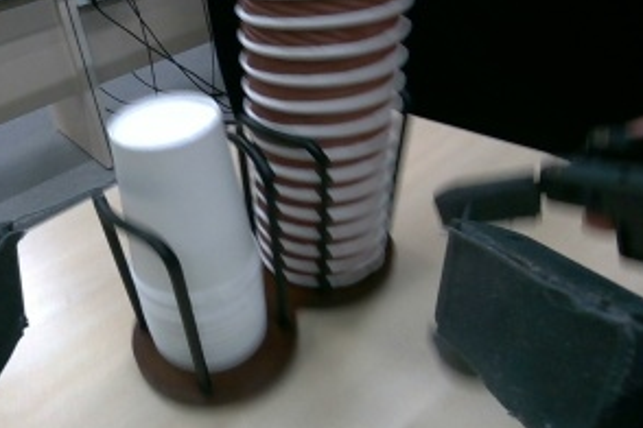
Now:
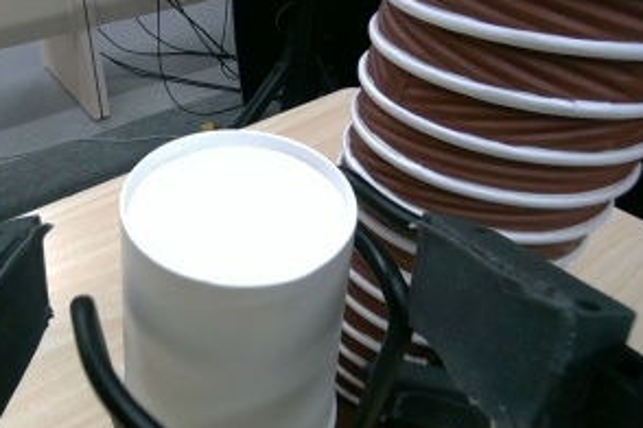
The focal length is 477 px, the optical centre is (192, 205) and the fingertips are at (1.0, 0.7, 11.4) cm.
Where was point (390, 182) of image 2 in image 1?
[266, 116]
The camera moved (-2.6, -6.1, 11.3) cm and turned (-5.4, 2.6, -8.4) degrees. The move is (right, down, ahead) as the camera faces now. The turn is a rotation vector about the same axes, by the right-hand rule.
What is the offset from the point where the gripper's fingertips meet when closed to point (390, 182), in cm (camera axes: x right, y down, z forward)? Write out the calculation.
Match in image 1: (266, 116)
Lens distortion: small
Without the rotation = (266, 116) rotated by (5.4, -2.6, 8.4) degrees = (261, 80)
Parallax in x = 261 - 390 = -129 px
Pixels from centre = 261 - 192 = 69 px
Depth = (focal length × move right - pixels from centre × move ahead) / parallax = (477 × (-2.6) - 69 × 11.3) / (-129) = (-1240.2 - 779.7) / (-129) = -2019.9 / (-129) = 15.7 cm
Right of the camera = (x - centre x) × depth / focal length = (390 - 192) × 15.7 / 477 = 6.5 cm
Down from the camera = (y - centre y) × depth / focal length = (182 - 205) × 15.7 / 477 = -0.8 cm
From the fingertips = (right, down, depth) - fingertips = (6.5, -0.8, 15.7) - (1.0, 0.7, 11.4) = (5.5, -1.5, 4.3) cm
Is that point where the fingertips would close? no
